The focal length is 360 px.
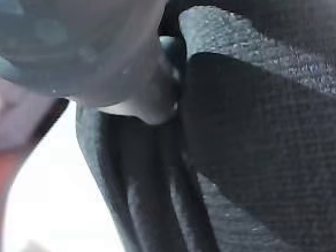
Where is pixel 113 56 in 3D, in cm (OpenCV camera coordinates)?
(-1.1, -1.4, 7.2)

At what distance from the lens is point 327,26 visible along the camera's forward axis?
76 mm

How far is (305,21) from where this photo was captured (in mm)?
78

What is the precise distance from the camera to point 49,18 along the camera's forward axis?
6.0 centimetres

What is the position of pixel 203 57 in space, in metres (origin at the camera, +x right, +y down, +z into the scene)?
(0.009, -0.017, 0.089)

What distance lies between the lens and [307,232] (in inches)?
2.69

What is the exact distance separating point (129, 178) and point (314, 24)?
6.2 cm

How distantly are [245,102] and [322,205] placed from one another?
2.6cm

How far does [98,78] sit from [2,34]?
0.019 metres

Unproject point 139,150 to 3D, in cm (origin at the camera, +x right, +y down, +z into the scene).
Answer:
(-0.8, 0.7, 10.2)

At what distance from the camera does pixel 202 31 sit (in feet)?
0.298

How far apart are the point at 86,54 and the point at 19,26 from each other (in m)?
0.012

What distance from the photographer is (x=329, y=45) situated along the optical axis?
2.94 inches

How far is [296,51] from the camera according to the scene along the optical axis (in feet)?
0.254

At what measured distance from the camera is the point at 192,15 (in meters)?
0.095

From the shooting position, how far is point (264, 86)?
7.8cm
